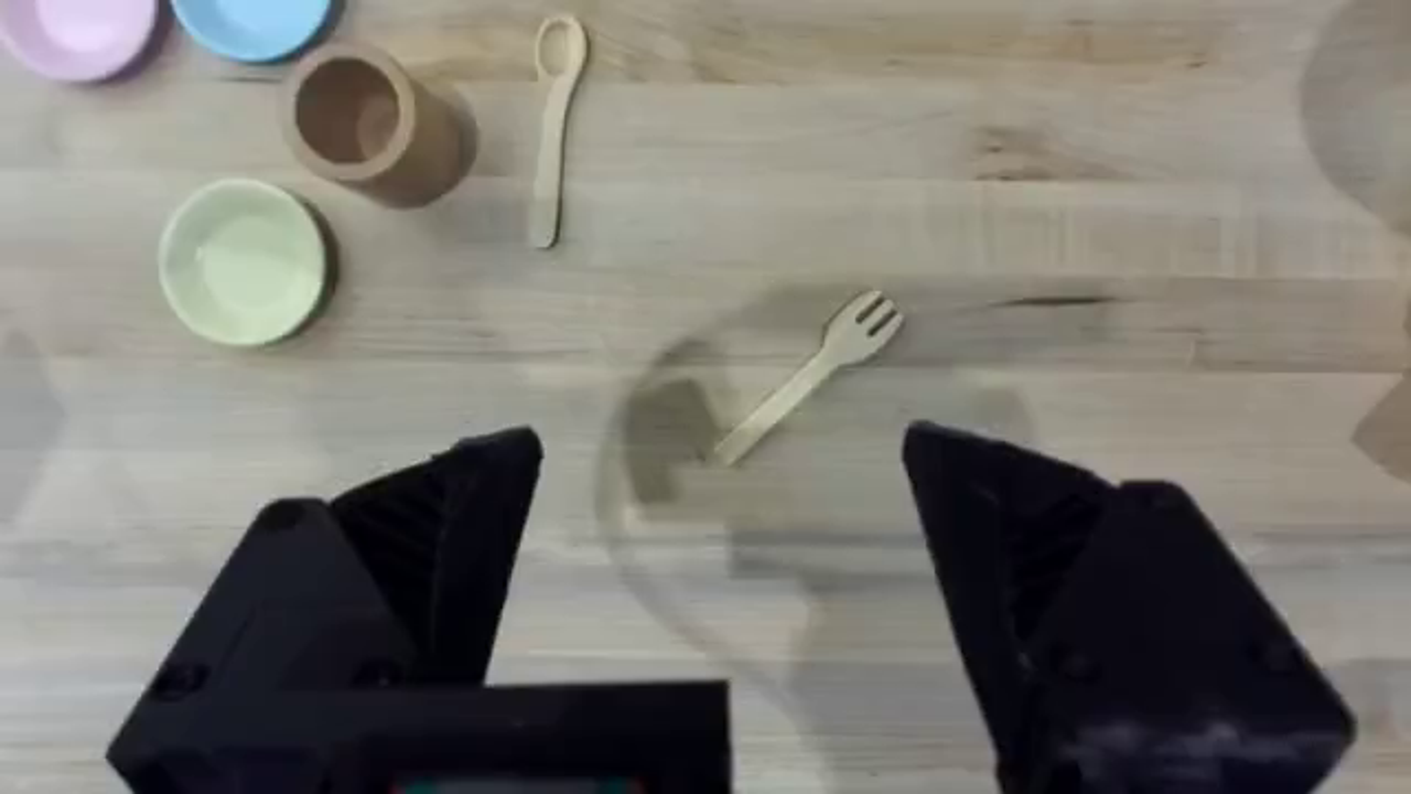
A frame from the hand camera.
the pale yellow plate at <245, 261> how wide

approximately 8.2 centimeters

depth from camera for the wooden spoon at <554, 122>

approximately 38.7 centimeters

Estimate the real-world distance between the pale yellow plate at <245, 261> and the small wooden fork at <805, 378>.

approximately 27.8 centimeters

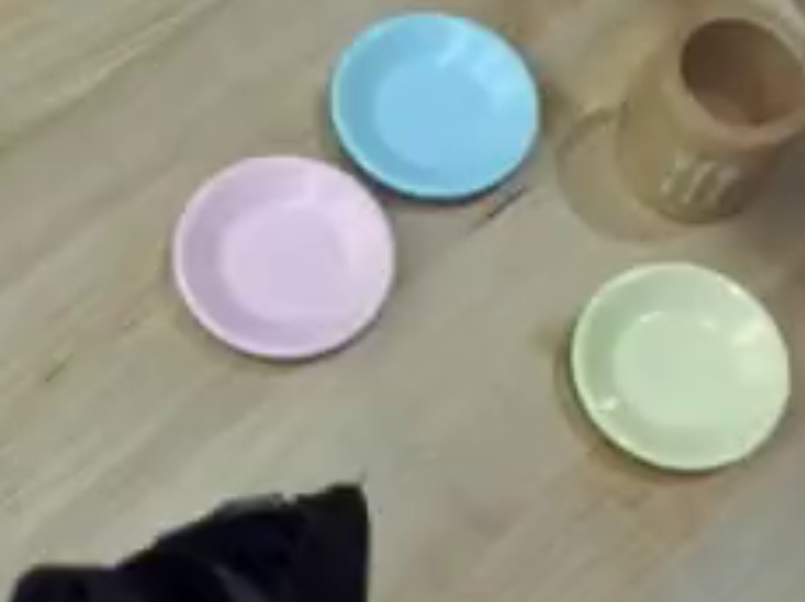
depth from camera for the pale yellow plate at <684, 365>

approximately 46.6 centimeters

